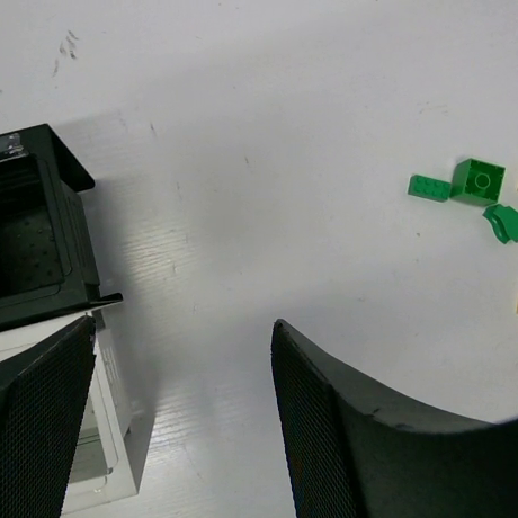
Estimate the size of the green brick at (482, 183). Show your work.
Physical span ≈ 3.8 cm
Edge pixels: (453, 178), (500, 187)
Apparent span = √((500 − 453)² + (187 − 178)²) = 48 px
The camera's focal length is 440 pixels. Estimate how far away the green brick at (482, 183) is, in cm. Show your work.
Distance from the camera = focal length × physical span / apparent span = 440 × 3.8 / 48 = 34.8 cm
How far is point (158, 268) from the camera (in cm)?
37.9
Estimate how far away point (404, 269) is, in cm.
38.4
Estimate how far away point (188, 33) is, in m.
0.388
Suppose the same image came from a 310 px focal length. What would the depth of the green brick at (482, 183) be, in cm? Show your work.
Distance from the camera = focal length × physical span / apparent span = 310 × 3.8 / 48 = 24.5 cm
